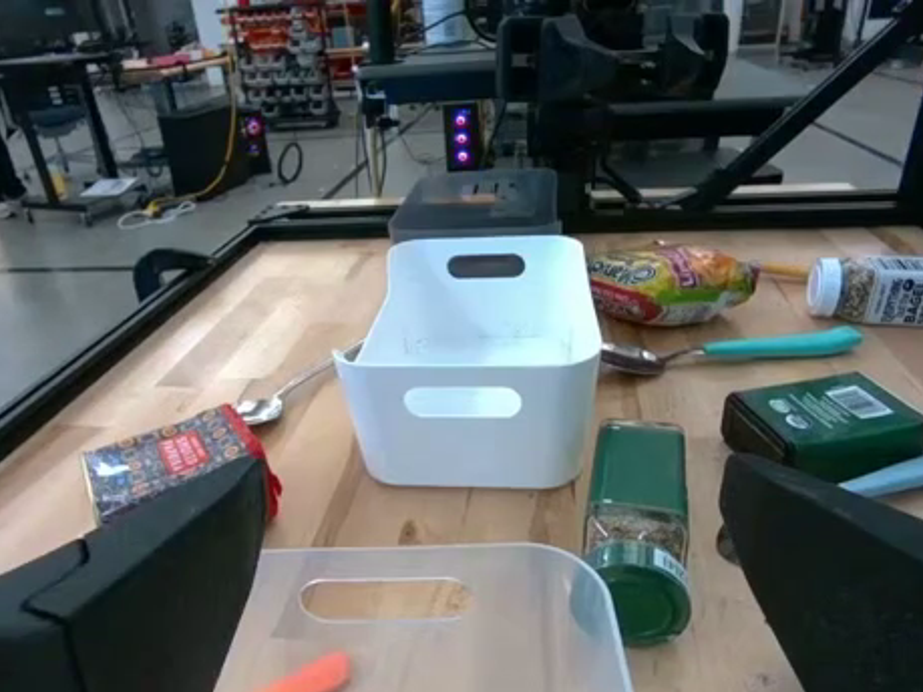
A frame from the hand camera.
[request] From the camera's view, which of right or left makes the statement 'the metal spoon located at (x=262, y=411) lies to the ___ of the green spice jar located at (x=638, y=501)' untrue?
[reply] right
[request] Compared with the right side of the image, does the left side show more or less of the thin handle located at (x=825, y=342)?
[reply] less
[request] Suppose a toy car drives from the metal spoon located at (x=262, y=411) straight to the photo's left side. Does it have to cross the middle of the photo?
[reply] no
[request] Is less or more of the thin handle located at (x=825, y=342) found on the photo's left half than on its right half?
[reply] less
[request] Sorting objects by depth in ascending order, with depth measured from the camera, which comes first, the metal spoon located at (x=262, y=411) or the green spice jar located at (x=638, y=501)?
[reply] the green spice jar
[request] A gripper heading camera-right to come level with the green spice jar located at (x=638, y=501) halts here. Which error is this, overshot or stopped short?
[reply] stopped short
